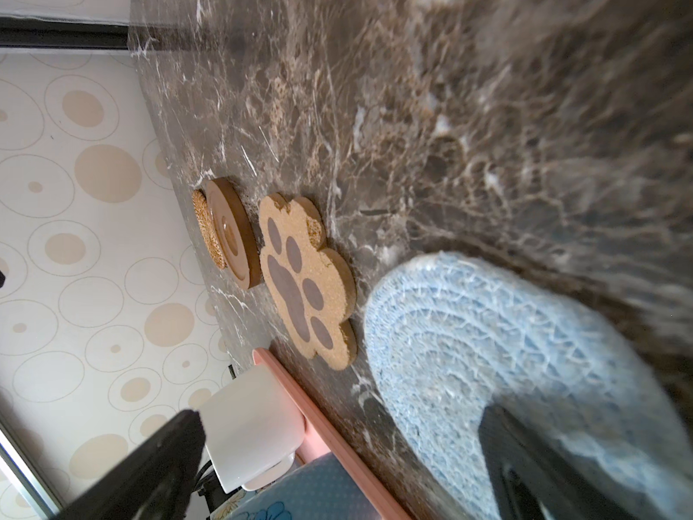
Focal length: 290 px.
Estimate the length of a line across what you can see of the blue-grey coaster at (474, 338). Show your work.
Physical span ≈ 10.1 cm
Edge pixels: (377, 385), (660, 387)
Span in the image = √((660 - 377)² + (387 - 385)²) = 283 px
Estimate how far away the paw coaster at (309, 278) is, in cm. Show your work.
Physical span ≈ 10.9 cm
Edge pixels: (272, 194), (347, 366)
Span in the image = √((347 - 272)² + (366 - 194)²) = 188 px
Depth = focal length × physical span / span in the image = 290 × 10.9 / 188 = 16.8 cm
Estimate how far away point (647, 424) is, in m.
0.063
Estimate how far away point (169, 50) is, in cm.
29.9
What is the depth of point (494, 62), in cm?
7.0
